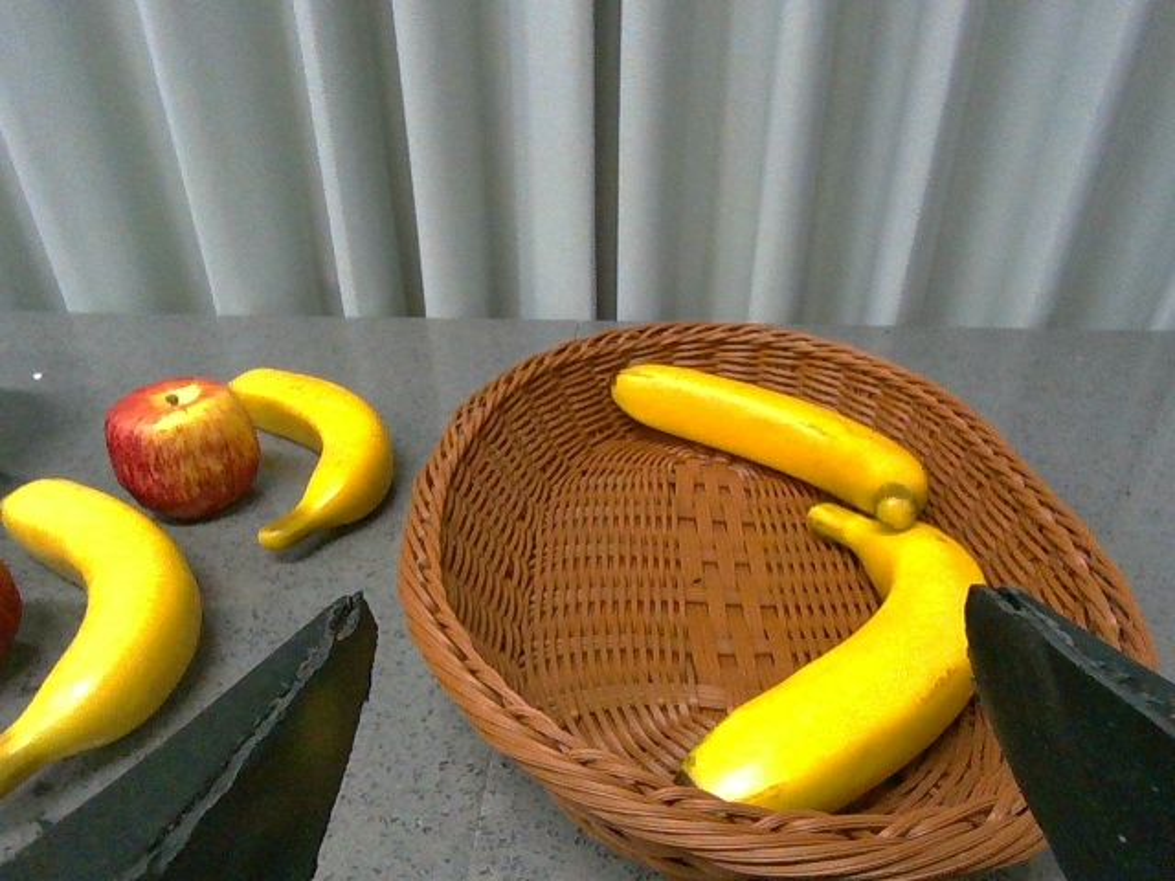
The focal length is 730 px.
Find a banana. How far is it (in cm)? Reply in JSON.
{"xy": [129, 656], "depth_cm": 26.2}
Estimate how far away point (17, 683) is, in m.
0.293
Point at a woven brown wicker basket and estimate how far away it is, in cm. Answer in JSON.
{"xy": [614, 579], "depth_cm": 32.6}
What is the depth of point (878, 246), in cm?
63.4
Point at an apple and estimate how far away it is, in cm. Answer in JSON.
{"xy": [180, 435], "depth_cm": 36.2}
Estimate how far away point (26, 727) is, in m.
0.238
